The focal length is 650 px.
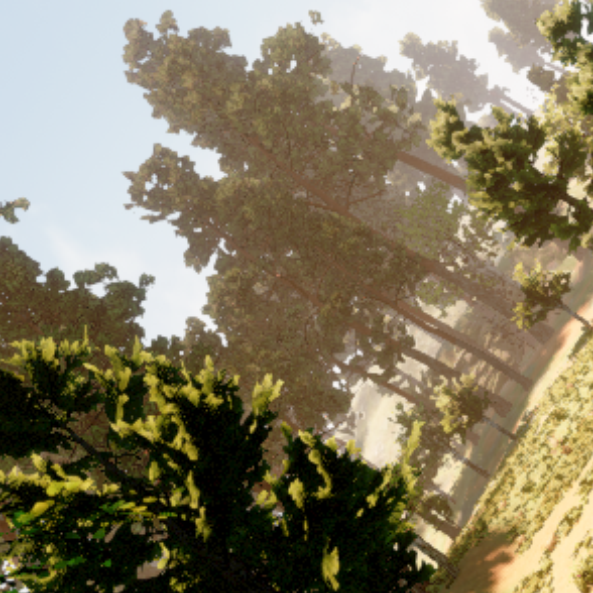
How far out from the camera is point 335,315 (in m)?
48.7

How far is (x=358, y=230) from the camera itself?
46452mm

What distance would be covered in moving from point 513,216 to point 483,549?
14494mm

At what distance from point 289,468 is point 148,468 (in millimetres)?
2095

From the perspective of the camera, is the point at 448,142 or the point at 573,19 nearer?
the point at 573,19

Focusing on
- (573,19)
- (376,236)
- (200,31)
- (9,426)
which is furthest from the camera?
(200,31)

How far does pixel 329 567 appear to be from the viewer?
542 centimetres

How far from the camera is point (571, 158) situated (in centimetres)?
2715

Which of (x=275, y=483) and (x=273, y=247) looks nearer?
(x=275, y=483)

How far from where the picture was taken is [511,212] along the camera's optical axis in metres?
27.5

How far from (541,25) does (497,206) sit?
25.6ft

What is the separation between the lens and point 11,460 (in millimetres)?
32967

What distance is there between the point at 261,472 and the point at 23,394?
9.81ft

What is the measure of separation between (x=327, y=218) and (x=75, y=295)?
2431 cm

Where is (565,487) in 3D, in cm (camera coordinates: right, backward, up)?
(788, -1801, -556)

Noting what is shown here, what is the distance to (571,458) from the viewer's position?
19.6 metres

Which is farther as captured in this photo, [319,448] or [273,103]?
[273,103]

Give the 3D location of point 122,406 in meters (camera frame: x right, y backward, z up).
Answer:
(-2.01, -7.80, -1.30)

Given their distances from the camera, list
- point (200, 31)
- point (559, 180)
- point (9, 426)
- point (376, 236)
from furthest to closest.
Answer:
point (200, 31)
point (376, 236)
point (559, 180)
point (9, 426)

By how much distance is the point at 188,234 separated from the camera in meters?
55.0

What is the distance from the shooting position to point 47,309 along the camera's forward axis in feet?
120

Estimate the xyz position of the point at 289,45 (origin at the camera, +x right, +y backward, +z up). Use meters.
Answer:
(-0.38, -61.12, 23.39)

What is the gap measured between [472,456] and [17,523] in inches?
1896
